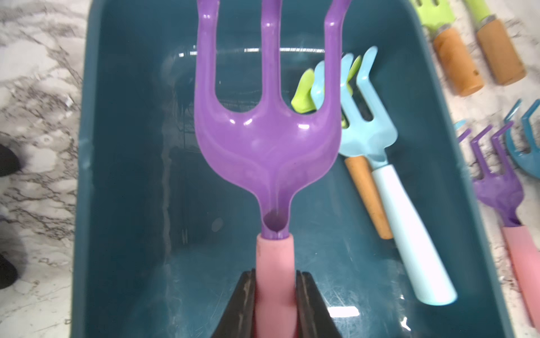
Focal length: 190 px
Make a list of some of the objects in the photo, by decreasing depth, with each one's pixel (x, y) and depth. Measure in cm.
- green garden fork: [437, 16]; 26.4 cm
- light blue garden fork: [431, 283]; 14.2 cm

